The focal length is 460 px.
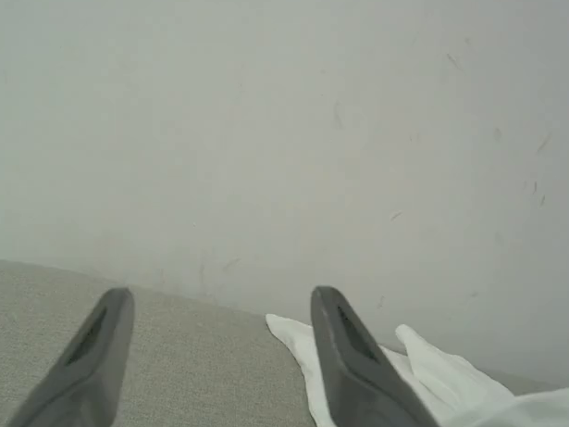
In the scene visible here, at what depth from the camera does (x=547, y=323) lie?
0.70m

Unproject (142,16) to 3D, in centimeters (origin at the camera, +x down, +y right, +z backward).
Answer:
(-23.4, -16.9, -53.6)

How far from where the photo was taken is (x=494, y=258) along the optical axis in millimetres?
666

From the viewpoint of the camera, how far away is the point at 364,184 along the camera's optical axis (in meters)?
0.62

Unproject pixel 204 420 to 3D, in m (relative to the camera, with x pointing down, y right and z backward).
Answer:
(0.151, -0.058, -0.319)

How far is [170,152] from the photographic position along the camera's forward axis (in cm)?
59.9

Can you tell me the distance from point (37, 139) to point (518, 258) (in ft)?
2.25

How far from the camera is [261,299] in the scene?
675 millimetres

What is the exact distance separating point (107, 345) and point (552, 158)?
2.166 feet

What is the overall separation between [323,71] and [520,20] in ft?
0.76

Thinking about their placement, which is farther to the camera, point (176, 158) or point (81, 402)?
point (176, 158)

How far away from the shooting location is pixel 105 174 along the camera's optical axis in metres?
0.61

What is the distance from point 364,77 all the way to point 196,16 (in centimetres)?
21.3

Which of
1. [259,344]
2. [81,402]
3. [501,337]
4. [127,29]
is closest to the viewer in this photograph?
[81,402]

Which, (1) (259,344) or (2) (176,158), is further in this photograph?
(2) (176,158)

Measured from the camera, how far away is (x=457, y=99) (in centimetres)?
58.5

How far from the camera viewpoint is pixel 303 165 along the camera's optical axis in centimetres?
61.0

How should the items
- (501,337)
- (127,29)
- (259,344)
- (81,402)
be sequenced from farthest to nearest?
(501,337)
(127,29)
(259,344)
(81,402)

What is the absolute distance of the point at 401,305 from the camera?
685mm

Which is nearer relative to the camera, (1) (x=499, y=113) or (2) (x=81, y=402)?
(2) (x=81, y=402)

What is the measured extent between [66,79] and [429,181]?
0.49m

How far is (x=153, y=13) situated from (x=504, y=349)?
685 mm

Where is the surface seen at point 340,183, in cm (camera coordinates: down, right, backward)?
(-3.8, 7.1, -62.0)
